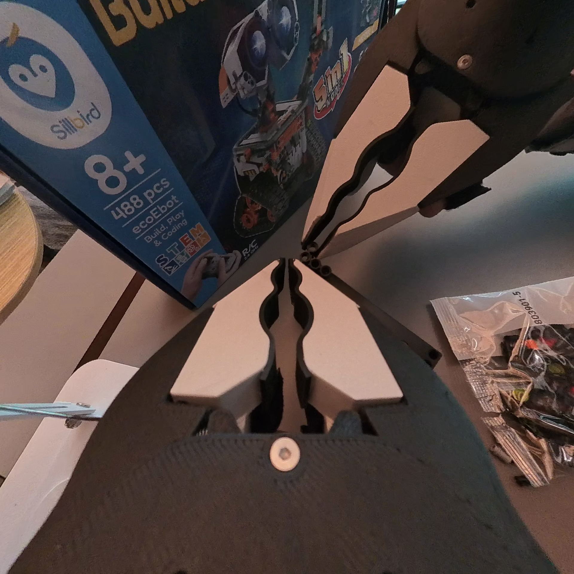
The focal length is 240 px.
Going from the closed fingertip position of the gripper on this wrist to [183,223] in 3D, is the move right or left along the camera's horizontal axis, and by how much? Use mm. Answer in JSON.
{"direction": "left", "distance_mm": 80}

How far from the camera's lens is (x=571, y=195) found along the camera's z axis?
0.802 feet

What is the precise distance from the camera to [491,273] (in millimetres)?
221

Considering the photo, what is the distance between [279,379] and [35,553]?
0.17 m

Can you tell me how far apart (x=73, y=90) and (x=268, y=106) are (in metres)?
0.12

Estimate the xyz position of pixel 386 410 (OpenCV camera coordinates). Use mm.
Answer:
(25, 31, 61)

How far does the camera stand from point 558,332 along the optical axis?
17.9 cm

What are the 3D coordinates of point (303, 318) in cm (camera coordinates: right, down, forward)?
(0.7, 1.3, 10.2)

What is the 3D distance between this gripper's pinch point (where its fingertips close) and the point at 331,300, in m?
0.06

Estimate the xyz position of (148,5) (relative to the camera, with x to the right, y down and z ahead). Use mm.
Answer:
(-62, -127, 108)

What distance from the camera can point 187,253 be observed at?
0.673ft

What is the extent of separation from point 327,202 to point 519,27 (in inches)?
4.09

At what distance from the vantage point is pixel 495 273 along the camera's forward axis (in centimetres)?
21.9

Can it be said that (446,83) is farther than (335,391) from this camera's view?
Yes

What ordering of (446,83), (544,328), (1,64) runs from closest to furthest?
(1,64) < (446,83) < (544,328)

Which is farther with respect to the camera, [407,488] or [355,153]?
[355,153]

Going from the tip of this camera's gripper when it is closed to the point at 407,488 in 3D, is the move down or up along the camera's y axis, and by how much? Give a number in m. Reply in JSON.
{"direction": "down", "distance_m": 0.053}

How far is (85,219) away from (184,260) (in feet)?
0.25

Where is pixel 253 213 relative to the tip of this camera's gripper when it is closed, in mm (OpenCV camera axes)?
(-34, -58, 89)

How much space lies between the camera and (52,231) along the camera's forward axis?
1.65 m

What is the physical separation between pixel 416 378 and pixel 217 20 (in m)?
0.20

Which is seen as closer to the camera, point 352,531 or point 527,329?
point 352,531

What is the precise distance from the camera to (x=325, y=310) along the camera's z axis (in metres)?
0.09

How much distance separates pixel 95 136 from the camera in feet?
0.39

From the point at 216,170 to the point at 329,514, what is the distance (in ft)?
0.65

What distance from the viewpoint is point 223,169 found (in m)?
0.19

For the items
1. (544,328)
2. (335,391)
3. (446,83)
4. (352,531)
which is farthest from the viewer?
(544,328)
